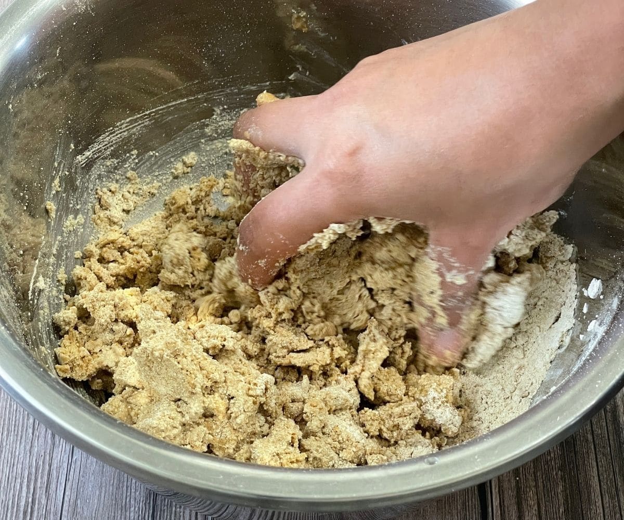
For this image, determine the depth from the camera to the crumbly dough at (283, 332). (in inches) ~14.8 inches
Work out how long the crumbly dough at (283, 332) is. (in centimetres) ~21.0 centimetres
